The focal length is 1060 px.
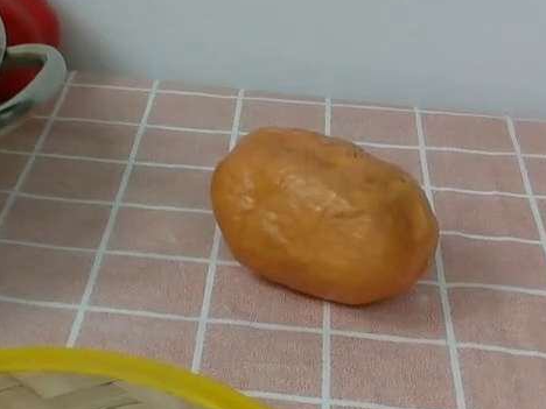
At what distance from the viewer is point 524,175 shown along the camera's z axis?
52.7cm

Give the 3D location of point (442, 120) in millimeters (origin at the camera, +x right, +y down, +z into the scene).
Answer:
(90, -45, 575)

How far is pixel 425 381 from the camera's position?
1.241 ft

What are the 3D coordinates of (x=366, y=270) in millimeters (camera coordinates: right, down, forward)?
(34, 24, 386)

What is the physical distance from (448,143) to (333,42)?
0.085m

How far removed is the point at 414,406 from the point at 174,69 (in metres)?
0.289

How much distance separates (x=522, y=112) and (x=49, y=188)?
266 mm

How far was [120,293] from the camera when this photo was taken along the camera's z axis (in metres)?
0.410

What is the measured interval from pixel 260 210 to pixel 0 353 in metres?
0.111

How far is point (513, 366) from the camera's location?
1.285 feet

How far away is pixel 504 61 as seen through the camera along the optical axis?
0.576 meters

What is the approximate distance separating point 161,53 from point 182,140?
77mm

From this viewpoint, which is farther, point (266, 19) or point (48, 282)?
point (266, 19)

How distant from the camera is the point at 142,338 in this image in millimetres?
385

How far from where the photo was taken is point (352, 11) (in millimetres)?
565

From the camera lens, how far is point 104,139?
1.733 feet

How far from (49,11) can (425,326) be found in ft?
0.908

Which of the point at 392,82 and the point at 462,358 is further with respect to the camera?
the point at 392,82

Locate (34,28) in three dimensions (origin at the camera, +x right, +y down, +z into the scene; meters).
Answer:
(-0.122, -0.091, 0.537)

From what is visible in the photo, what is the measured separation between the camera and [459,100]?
59.1 centimetres
